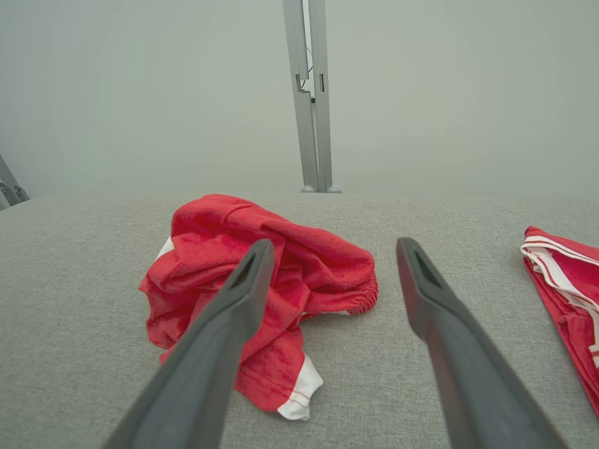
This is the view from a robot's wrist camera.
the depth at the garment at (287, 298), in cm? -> 22.2
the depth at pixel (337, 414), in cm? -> 19.8
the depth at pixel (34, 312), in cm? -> 30.8
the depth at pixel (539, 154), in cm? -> 61.8
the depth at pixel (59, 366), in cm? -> 25.4
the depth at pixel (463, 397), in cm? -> 5.8
